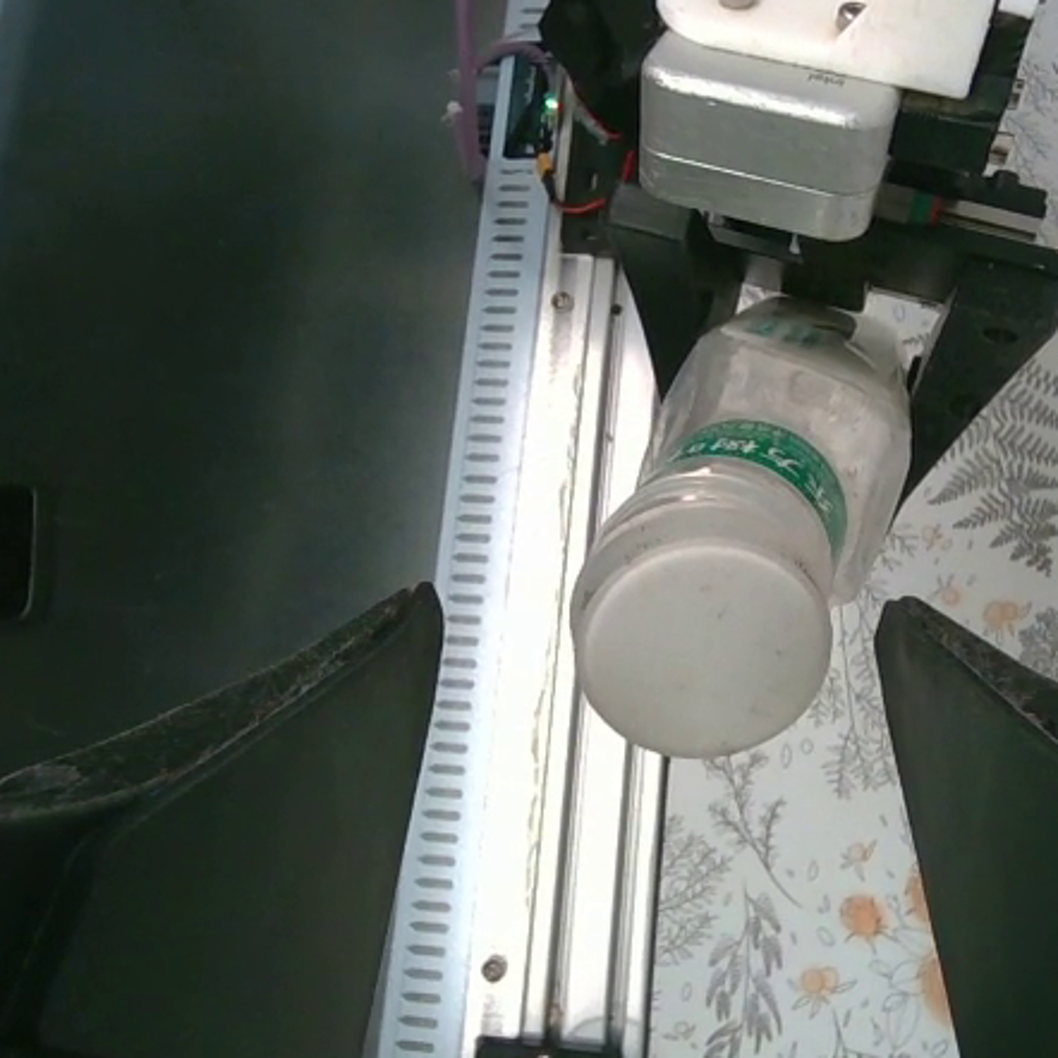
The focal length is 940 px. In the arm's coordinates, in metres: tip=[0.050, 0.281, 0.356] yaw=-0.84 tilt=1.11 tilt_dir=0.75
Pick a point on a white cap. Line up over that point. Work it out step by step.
White cap: at (704, 637)
Going straight down, the gripper lands at: (656, 612)
Offset right in the image ≈ 0.008 m
Offset up in the image ≈ -0.005 m
Image right, in the arm's axes = (cos(yaw), sin(yaw)) = (cos(-0.84), sin(-0.84)) = (0.667, -0.745)
Image up, in the arm's axes = (-sin(yaw), cos(yaw)) = (0.745, 0.667)
Move = offset right · image right + offset up · image up = 0.008 · (0.667, -0.745) + (-0.005) · (0.745, 0.667) = (0.002, -0.009) m
Target = tip + move = (0.050, 0.281) + (0.002, -0.009) = (0.052, 0.272) m
Length of the move = √(0.002² + (-0.009)²) = 0.009 m
Lined up to begin with (within 0.02 m)? 0.009 < 0.02, so yes
